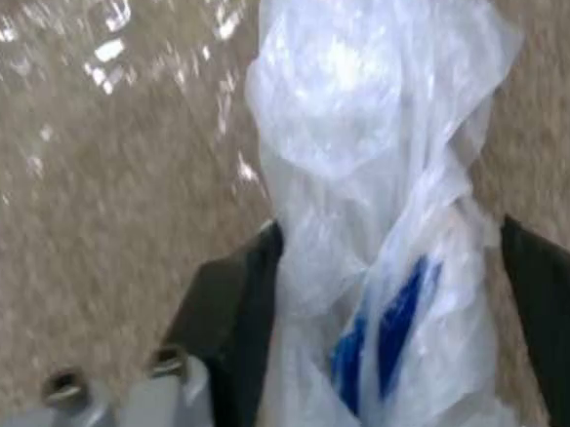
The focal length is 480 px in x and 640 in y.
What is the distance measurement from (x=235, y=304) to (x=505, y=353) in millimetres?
89

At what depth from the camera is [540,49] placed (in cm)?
15.0

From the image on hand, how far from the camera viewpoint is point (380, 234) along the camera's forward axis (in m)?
0.117

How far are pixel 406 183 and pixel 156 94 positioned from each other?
0.090m

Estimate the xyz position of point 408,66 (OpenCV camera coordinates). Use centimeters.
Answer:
(3.1, -2.8, 11.8)

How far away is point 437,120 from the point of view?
11.4cm

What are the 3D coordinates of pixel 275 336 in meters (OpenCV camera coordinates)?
(-0.002, 0.024, 0.124)

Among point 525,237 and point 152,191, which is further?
point 152,191

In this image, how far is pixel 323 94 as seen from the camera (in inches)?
4.91

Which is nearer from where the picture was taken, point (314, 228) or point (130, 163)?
point (314, 228)

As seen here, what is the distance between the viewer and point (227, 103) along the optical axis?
6.37 inches

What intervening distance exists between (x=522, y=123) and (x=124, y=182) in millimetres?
130

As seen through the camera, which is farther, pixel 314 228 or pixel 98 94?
pixel 98 94

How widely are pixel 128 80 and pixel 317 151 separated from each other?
2.98 inches

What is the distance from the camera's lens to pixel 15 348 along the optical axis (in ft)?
0.525

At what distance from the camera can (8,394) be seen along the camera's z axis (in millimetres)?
158

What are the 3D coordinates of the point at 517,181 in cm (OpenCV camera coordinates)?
(7.5, -0.8, 14.5)

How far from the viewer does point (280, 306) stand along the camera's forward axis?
0.409ft

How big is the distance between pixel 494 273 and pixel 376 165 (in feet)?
0.170

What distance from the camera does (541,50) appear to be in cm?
14.9

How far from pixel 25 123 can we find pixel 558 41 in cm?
17.6
